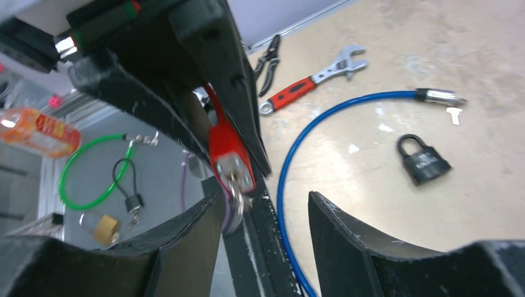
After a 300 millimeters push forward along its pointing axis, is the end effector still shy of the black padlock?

No

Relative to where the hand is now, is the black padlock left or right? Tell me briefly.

The answer is right.

